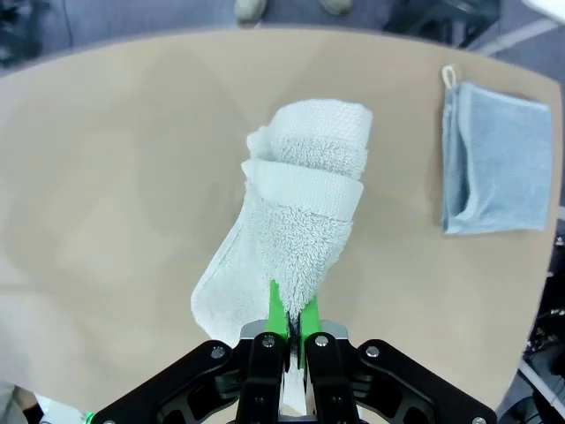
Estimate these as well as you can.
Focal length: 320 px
1. How far away does the point at (139, 181) sit from the point where this was shot?
About 0.361 m.
2. How far does the camera sit from the point at (207, 58)?
About 0.332 m.
3. Estimate depth: the point at (443, 402).
About 0.072 m.
4. Now determine: the point at (200, 216) or the point at (302, 198), which is farther from the camera?
The point at (200, 216).
5. quick check: the point at (494, 392) or the point at (13, 216) closer to cam?
The point at (13, 216).
6. how far the point at (139, 181) from the point at (200, 216)
About 0.089 m.
